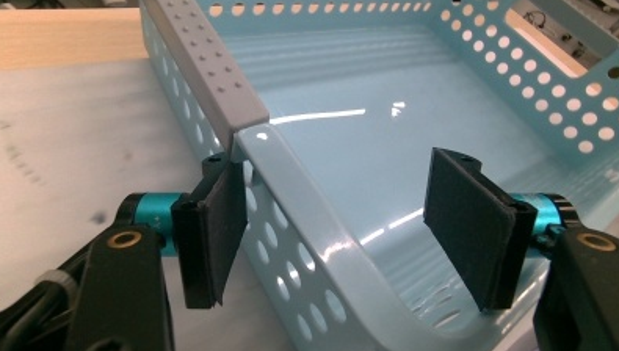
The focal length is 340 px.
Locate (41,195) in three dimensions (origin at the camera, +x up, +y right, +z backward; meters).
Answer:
(-0.008, -0.109, -0.136)

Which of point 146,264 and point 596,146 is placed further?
point 596,146

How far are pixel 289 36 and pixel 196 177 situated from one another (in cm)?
14.4

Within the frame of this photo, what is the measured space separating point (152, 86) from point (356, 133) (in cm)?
12.3

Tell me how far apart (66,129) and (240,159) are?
112 millimetres

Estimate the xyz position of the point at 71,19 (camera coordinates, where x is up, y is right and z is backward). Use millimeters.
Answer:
(97, -148, -208)

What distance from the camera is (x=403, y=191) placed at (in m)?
0.203

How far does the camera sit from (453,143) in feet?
0.810

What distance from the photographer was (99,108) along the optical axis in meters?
0.167

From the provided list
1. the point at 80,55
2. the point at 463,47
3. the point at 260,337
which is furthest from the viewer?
the point at 463,47

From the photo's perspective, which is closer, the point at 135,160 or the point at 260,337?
the point at 260,337

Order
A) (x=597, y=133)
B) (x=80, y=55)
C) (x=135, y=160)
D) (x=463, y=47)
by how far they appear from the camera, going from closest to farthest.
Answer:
(x=135, y=160), (x=80, y=55), (x=597, y=133), (x=463, y=47)

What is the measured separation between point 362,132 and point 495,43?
0.184m

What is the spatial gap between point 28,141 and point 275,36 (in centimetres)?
16.6

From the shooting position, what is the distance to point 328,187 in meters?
0.188

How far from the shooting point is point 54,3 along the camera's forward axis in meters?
1.109

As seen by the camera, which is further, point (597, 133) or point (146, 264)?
point (597, 133)

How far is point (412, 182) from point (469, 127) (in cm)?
9.2

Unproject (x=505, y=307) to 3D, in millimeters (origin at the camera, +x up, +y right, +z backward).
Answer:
(-30, 45, -78)

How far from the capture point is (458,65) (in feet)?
1.044

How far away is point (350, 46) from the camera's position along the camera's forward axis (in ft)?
0.899

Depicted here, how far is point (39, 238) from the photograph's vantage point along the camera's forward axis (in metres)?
0.128

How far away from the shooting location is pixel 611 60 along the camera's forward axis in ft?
0.823
